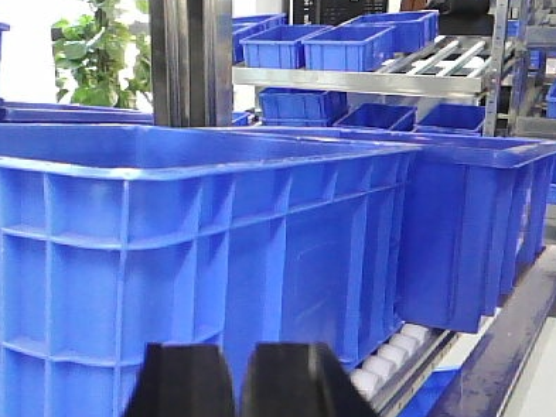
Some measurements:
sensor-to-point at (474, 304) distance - 64.4 cm
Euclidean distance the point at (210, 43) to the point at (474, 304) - 51.8 cm
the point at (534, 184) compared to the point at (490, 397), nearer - the point at (490, 397)
